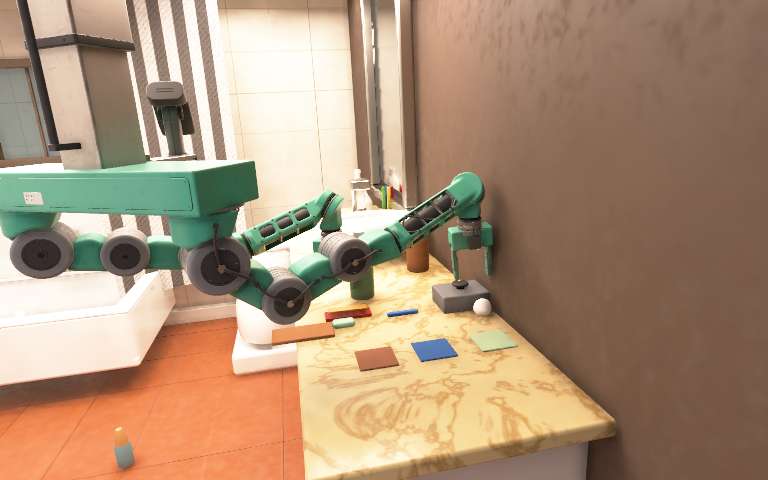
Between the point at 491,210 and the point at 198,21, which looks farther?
the point at 198,21

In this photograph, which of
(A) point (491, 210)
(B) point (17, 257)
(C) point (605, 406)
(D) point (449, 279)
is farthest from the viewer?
(D) point (449, 279)

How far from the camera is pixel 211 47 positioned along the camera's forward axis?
281.8cm

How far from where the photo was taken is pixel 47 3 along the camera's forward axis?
2.655 ft

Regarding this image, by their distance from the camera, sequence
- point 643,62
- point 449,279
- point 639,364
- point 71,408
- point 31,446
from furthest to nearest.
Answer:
point 71,408 > point 31,446 > point 449,279 > point 639,364 > point 643,62

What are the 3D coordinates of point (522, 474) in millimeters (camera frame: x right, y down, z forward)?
(270, 457, 903)

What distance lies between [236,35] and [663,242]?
10.241ft

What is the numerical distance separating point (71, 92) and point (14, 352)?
2157mm

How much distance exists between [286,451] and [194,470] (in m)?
0.39

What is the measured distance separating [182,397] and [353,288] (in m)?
1.68

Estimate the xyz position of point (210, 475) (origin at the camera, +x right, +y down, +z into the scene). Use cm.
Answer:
(-73.3, 99.4, 195.7)

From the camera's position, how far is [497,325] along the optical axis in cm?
121.6

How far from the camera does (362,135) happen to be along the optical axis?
3.15 metres

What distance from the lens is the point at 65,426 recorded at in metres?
2.33

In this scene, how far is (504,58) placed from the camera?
3.590 ft

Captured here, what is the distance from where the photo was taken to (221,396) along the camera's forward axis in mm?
2519

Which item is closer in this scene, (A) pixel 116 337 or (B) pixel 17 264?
(B) pixel 17 264

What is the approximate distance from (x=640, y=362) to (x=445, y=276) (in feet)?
2.86

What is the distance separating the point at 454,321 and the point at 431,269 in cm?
43.9

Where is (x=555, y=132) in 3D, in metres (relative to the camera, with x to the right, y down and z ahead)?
(0.341, -0.214, 0.921)

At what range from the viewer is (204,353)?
3.00m

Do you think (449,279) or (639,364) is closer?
(639,364)

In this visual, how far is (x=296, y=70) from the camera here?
10.632ft
